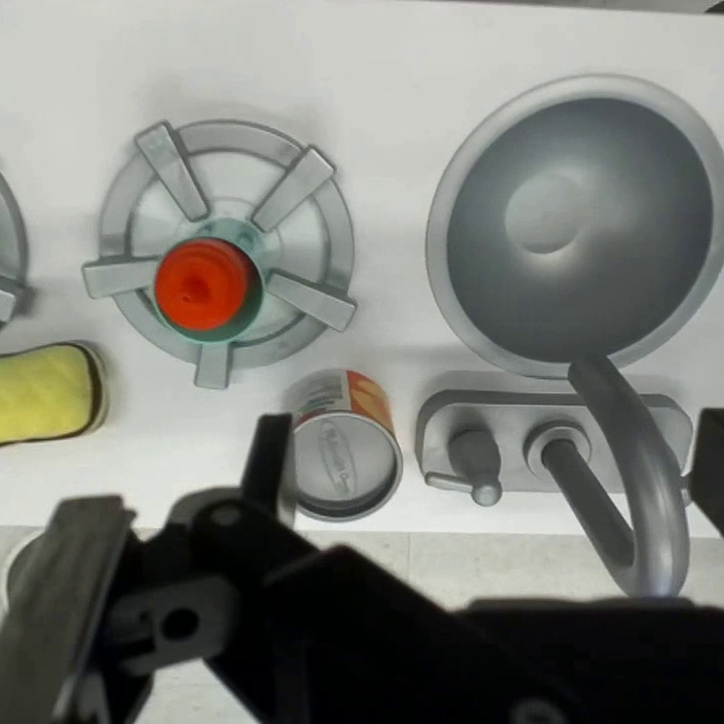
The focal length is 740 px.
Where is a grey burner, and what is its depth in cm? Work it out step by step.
Pixel: (215, 169)
Endpoints: (106, 201), (354, 309)
Apparent size = √((354 − 106)² + (309 − 201)²) = 270 px
Actual size ≈ 14.8 cm
Depth = focal length × actual size / apparent size = 740 × 14.8 / 270 = 40.6 cm
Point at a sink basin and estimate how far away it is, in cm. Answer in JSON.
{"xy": [581, 204], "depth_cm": 41.8}
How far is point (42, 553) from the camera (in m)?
0.108
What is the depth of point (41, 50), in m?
0.376
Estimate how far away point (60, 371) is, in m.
0.412
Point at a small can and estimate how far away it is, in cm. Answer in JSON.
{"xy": [349, 466], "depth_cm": 39.0}
